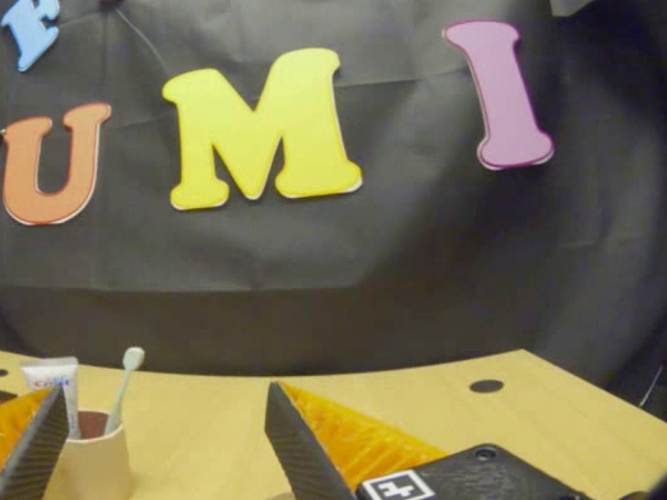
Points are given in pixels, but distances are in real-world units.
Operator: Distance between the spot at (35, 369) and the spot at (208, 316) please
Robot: 44.0 cm.
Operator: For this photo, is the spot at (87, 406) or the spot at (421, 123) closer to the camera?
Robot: The spot at (87, 406).
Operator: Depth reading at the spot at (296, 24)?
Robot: 72.3 cm.
